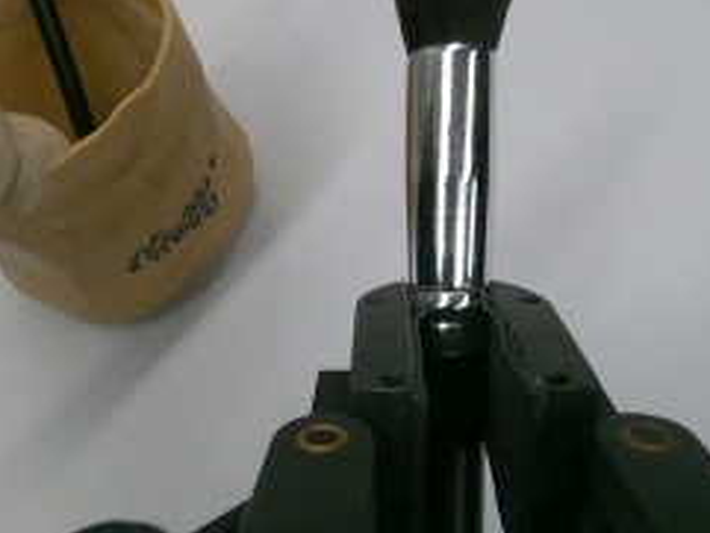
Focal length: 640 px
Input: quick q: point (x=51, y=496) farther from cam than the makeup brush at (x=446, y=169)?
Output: Yes.
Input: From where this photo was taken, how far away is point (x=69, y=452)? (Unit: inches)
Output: 7.8 in.
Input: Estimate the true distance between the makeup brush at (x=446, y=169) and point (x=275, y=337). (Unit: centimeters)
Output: 13.1 cm.
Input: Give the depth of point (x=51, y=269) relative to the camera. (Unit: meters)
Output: 0.172 m.
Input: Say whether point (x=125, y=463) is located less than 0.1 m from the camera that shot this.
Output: No.
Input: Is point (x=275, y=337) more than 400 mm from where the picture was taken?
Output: No.
